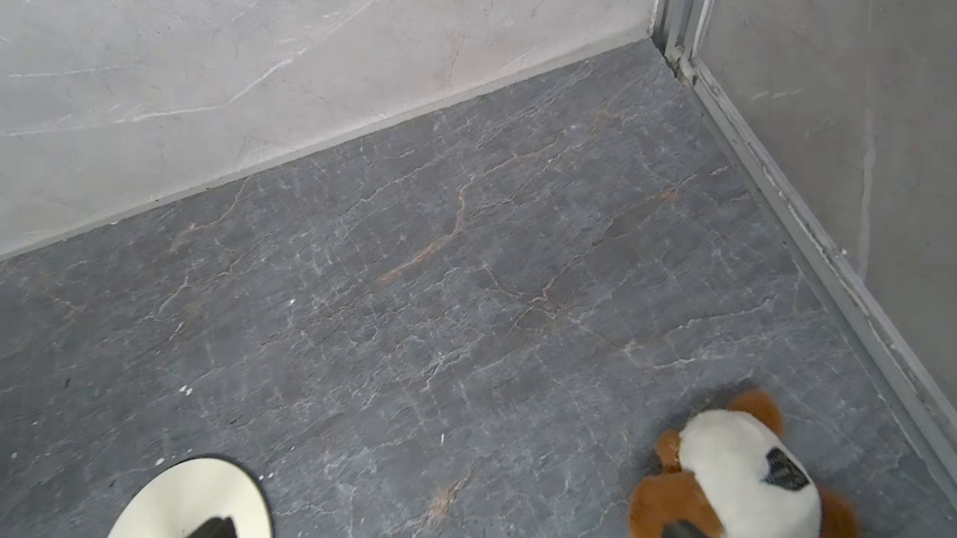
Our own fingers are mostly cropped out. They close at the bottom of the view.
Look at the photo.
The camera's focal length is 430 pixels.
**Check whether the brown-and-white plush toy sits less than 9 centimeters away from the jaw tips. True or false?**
false

